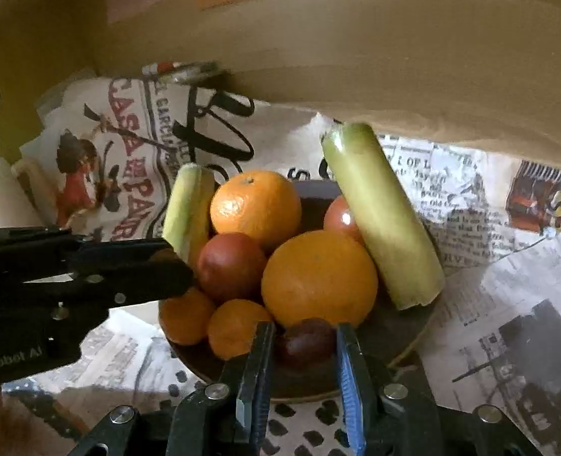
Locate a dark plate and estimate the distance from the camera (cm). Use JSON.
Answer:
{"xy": [410, 331], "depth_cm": 14.9}

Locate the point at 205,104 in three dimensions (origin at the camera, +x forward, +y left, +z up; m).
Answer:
(0.282, 0.074, 0.121)

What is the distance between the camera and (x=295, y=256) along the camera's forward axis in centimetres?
16.3

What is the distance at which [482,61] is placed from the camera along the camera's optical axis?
212mm

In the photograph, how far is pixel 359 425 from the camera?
65 millimetres

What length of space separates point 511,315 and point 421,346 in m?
0.070

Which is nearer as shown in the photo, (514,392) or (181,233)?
(514,392)

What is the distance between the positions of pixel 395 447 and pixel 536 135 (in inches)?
12.42

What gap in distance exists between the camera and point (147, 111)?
28.3 cm

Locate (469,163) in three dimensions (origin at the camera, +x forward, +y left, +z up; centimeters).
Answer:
(27.0, -19.0, 7.1)

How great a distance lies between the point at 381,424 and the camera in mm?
64

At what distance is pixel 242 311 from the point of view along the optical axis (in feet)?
0.516

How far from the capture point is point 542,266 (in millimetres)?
184

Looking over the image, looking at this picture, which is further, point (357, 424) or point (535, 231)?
point (535, 231)

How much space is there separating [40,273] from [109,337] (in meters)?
0.098

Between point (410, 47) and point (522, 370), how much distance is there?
0.926 ft

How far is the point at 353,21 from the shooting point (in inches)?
9.83

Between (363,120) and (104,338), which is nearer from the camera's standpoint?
(104,338)
